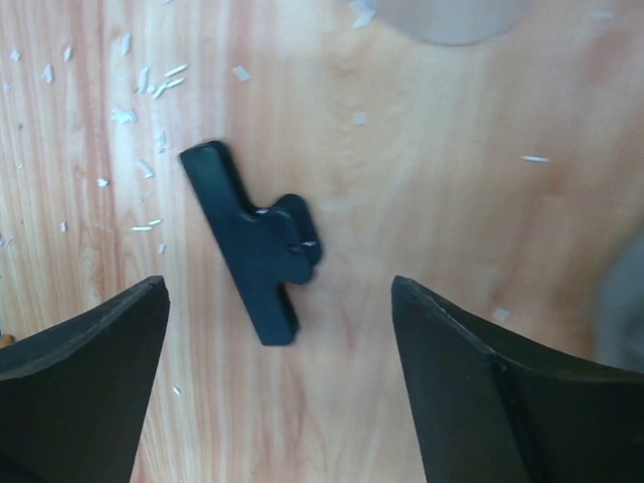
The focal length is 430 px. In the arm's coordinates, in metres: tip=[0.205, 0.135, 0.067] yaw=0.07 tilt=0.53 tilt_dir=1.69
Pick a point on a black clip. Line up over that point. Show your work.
Black clip: at (258, 243)
Where the gripper would land: (268, 249)
Offset right in the image ≈ -0.005 m
Offset up in the image ≈ 0.001 m
Image right, in the arm's axes = (cos(yaw), sin(yaw)) = (cos(0.07), sin(0.07)) = (0.998, 0.070)
Image up, in the arm's axes = (-sin(yaw), cos(yaw)) = (-0.070, 0.998)
Move = offset right × image right + offset up × image up = -0.005 × (0.998, 0.070) + 0.001 × (-0.070, 0.998) = (-0.005, 0.001) m
New position = tip + move = (0.205, 0.135) + (-0.005, 0.001) = (0.200, 0.136) m
Length of the move = √((-0.005)² + 0.001²) = 0.005 m
Lined up before moving (within 0.02 m)? 0.005 < 0.02, so yes
